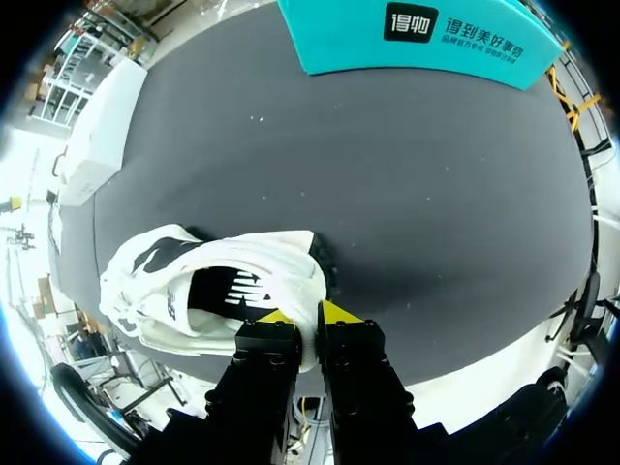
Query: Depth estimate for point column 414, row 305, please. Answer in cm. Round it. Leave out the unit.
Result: 18
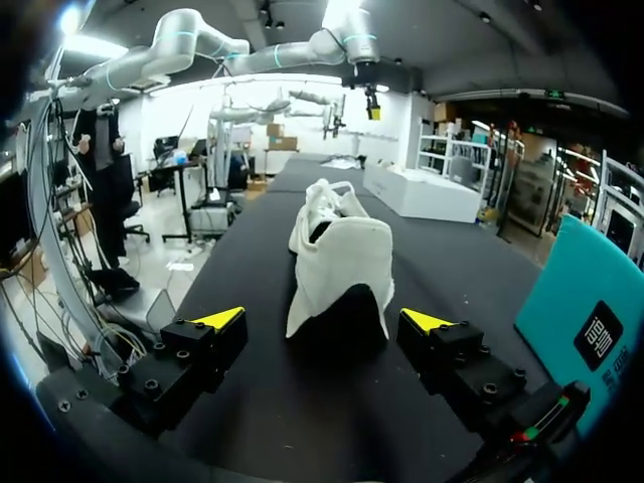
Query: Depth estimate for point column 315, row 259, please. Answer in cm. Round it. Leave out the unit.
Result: 15
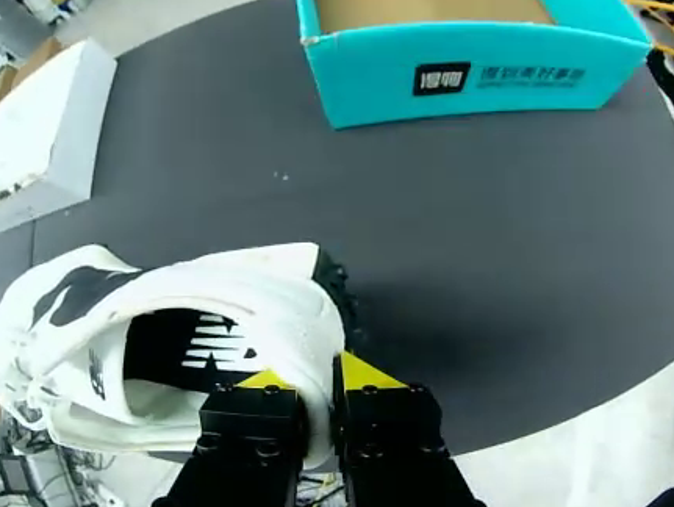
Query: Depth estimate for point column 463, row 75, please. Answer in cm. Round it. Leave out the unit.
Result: 28
